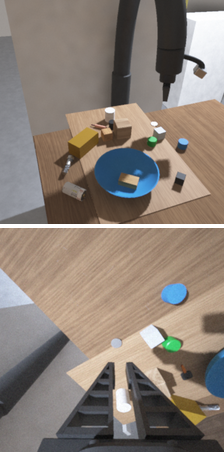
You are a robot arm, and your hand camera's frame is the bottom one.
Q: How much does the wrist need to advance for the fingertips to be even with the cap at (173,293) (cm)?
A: 8.4 centimeters.
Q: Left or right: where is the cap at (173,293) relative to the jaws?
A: Right.
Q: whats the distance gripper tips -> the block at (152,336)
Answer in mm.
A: 93 millimeters.
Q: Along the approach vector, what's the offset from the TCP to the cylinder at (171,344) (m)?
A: 0.077 meters.
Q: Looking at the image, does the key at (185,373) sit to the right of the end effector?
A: Yep.
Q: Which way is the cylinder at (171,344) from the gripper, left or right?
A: Right.
